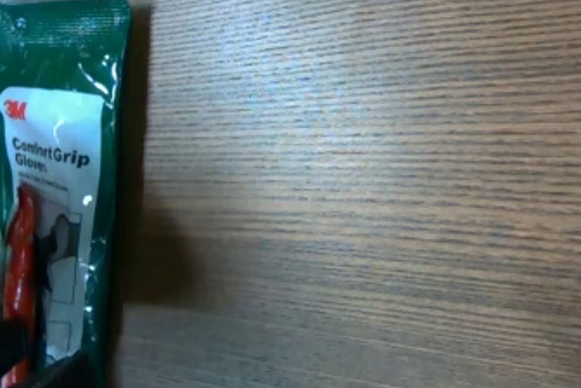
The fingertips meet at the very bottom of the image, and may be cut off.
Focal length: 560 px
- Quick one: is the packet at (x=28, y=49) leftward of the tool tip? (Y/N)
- Y
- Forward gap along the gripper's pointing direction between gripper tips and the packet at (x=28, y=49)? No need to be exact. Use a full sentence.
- The packet at (x=28, y=49) lies ahead of the gripper tips, along the gripper axis, by 17 cm.
